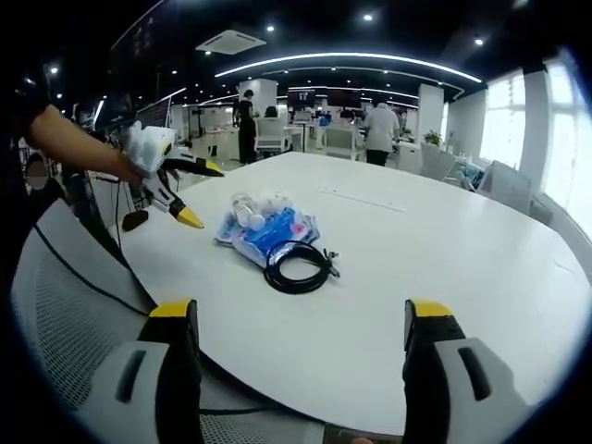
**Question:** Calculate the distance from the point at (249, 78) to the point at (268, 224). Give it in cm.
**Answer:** 665.1 cm

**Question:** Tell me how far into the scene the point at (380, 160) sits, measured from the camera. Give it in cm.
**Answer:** 264.2 cm

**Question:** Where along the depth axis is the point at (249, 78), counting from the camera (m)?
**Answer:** 4.966 m

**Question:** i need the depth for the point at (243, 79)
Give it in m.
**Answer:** 4.940 m

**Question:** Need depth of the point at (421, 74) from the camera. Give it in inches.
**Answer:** 129.3 in

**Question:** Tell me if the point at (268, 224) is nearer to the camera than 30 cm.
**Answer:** no

